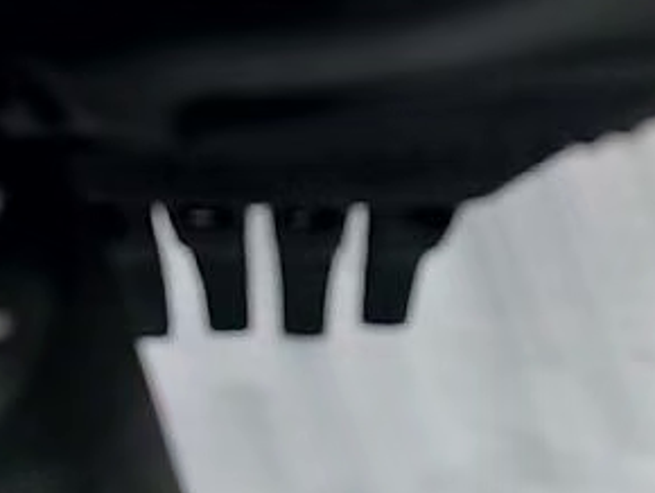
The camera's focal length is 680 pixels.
(1) Compare pixel column 418, row 329 with pixel column 294, row 173: which one is closer to the camera?
Solution: pixel column 294, row 173
(2) Estimate depth: pixel column 109, row 421. Report lengths in millimetres.
Solution: 74 mm
(3) Distance between pixel column 376, row 206 and pixel column 109, row 421 please
Report lengths in millimetres.
Solution: 42 mm
(4) Tell me how far it is between pixel column 28, row 265 and pixel column 531, row 28. Report lengths in millimetres.
Solution: 55 mm
(5) Measure the straight-line distance from pixel column 418, row 329 to pixel column 294, row 173. Report lengths in millimetres.
Solution: 561 mm
(6) What distance separates pixel column 28, row 265 from the camera? Report lengths in millimetres.
Solution: 66 mm
(7) What is the distance between the camera and pixel column 376, row 206? Report lengths in millimetres.
Solution: 89 mm
